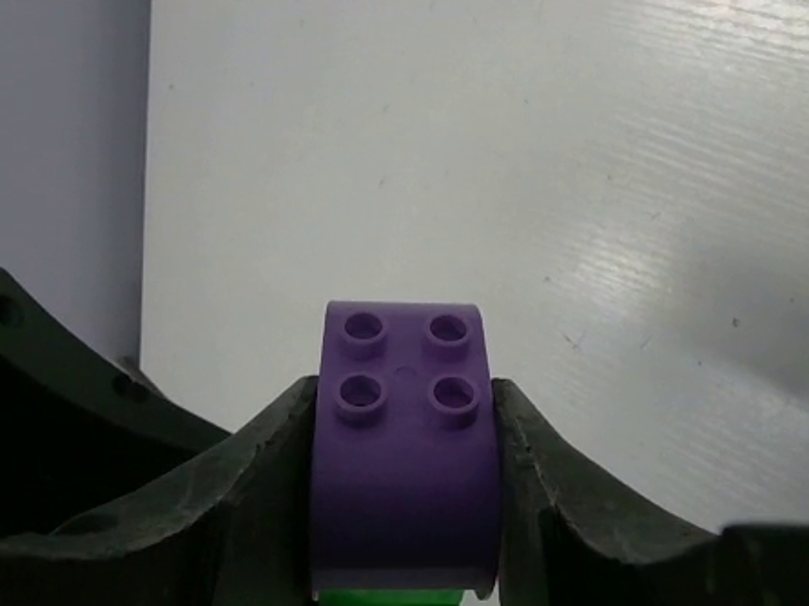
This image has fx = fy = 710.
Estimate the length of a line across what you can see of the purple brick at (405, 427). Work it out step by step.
Real span ≈ 5.6 cm
Opposite edges: (404, 587), (407, 303)
Span in pixels = √((407 − 404)² + (587 − 303)²) = 284 px
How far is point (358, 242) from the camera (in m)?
0.417
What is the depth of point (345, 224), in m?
0.422
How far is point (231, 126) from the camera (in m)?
0.493
